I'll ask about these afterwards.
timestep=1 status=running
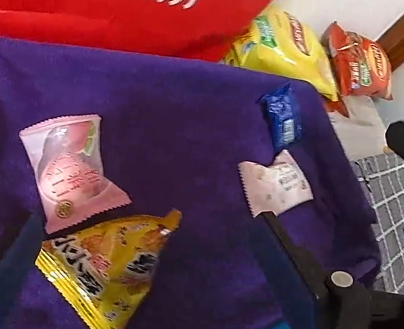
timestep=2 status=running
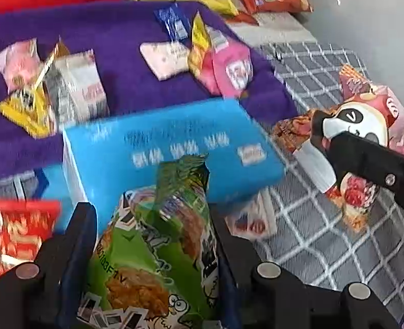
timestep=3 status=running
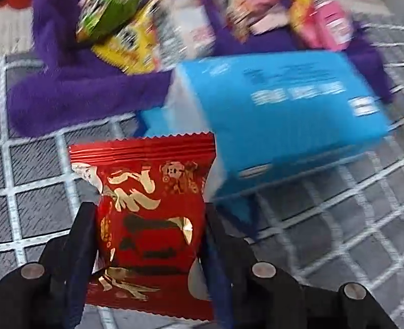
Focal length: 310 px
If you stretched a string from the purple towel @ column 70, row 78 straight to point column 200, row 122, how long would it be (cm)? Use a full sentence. A string stretched from the purple towel @ column 70, row 78 to point column 200, row 122 would measure 9.5 cm.
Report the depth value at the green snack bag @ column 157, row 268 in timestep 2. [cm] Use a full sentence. Relative to the camera, the green snack bag @ column 157, row 268 in timestep 2 sits at a depth of 8.1 cm.
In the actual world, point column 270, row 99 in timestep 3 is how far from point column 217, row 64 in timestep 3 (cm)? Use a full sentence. As the crow flies, point column 270, row 99 in timestep 3 to point column 217, row 64 in timestep 3 is 4.2 cm.
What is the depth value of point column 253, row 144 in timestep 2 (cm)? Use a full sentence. In camera coordinates, point column 253, row 144 in timestep 2 has a depth of 25.2 cm.
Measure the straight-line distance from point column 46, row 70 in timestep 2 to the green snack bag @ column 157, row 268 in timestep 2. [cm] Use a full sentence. Taking depth into account, point column 46, row 70 in timestep 2 and the green snack bag @ column 157, row 268 in timestep 2 are 21.1 cm apart.
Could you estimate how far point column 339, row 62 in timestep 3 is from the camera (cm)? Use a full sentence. In camera coordinates, point column 339, row 62 in timestep 3 has a depth of 23.4 cm.
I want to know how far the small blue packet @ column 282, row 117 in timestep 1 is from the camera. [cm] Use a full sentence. The depth at the small blue packet @ column 282, row 117 in timestep 1 is 29.7 cm.
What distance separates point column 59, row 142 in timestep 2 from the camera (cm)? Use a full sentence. Point column 59, row 142 in timestep 2 is at a depth of 22.4 cm.
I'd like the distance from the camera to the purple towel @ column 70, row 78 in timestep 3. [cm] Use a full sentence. The range from the camera to the purple towel @ column 70, row 78 in timestep 3 is 19.4 cm.
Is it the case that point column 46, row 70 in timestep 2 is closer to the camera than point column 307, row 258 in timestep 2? yep
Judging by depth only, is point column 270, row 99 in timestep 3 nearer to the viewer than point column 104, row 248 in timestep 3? nope
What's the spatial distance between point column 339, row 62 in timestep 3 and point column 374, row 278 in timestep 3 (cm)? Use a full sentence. The vector from point column 339, row 62 in timestep 3 to point column 374, row 278 in timestep 3 has a length of 17.1 cm.
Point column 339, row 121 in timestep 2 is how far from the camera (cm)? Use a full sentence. The depth at point column 339, row 121 in timestep 2 is 15.5 cm.
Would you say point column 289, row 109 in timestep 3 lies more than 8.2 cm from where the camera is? yep
